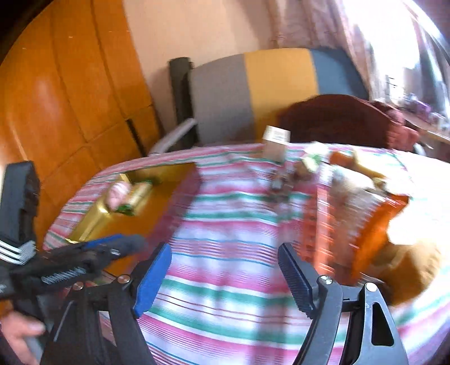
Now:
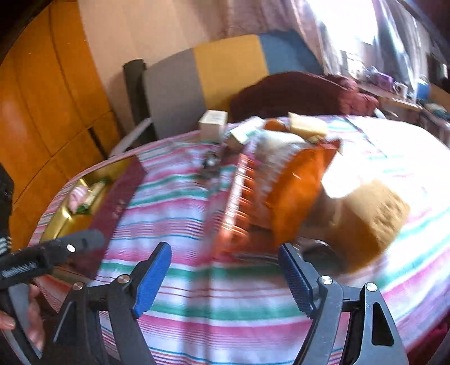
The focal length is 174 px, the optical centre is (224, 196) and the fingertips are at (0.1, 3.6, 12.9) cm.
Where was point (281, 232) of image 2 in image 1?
[357, 271]
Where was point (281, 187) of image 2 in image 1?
[367, 234]
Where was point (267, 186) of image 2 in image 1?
[354, 231]
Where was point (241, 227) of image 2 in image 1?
[327, 264]
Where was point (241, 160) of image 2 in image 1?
[318, 193]
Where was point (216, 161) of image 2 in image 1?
[284, 186]
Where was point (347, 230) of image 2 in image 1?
[401, 273]
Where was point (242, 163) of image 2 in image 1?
[320, 197]
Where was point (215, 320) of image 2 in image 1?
[289, 345]
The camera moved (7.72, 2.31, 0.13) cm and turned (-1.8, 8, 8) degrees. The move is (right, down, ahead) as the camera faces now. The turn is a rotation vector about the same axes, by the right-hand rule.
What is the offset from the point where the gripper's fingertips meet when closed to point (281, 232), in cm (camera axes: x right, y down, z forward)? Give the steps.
Same point in image 1: (357, 271)
Lens distortion: too large to triangulate
Depth by eye ≈ 14.8 cm
Right of the camera ≈ 5.1 cm
Down from the camera ≈ 3.3 cm
Offset = (right, down, depth) - fingertips = (5.1, 3.3, 14.8) - (0.1, 3.6, 12.9) = (5.0, -0.3, 1.9) cm
Would closing now pinch that exact spot? no
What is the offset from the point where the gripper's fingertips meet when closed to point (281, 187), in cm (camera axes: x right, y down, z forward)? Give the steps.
Same point in image 1: (367, 234)
Lens distortion: too large to triangulate
Depth by eye ≈ 14.5 cm
Right of the camera ≈ 4.9 cm
Down from the camera ≈ -0.8 cm
Offset = (right, down, depth) - fingertips = (4.9, -0.8, 14.5) - (0.1, 3.6, 12.9) = (4.8, -4.4, 1.6) cm
Would closing now pinch that exact spot? no
